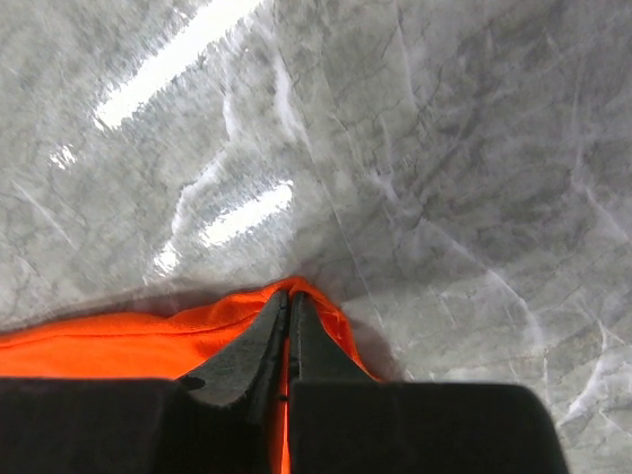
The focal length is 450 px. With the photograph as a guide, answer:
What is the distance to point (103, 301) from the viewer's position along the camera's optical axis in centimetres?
17.0

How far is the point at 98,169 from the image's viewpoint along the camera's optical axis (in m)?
0.134

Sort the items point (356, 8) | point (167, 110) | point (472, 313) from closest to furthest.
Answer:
point (356, 8), point (167, 110), point (472, 313)

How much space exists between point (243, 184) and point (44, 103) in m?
0.061

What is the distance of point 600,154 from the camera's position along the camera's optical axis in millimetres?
106

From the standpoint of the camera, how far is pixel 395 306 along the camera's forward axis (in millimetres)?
145

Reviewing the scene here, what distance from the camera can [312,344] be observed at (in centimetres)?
9.7

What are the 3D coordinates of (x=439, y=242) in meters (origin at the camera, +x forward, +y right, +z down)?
(0.128, 0.035, 0.002)

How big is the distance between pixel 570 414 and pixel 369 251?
101 mm

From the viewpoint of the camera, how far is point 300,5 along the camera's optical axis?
0.323ft

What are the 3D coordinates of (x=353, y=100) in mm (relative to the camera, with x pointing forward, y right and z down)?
(109, 9, -33)

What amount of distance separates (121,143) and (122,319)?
76mm

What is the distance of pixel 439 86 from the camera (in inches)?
4.07

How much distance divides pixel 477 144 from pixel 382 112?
0.081ft

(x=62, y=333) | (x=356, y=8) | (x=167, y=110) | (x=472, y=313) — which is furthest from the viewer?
(x=62, y=333)

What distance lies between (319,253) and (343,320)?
28 mm

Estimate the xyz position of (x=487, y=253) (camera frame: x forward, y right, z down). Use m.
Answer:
(0.127, 0.049, 0.005)

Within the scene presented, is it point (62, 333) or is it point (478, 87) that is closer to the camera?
point (478, 87)

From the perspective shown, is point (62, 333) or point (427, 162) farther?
point (62, 333)

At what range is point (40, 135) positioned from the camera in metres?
0.130

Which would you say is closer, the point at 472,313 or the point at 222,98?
the point at 222,98

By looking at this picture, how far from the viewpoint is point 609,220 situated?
4.52 inches
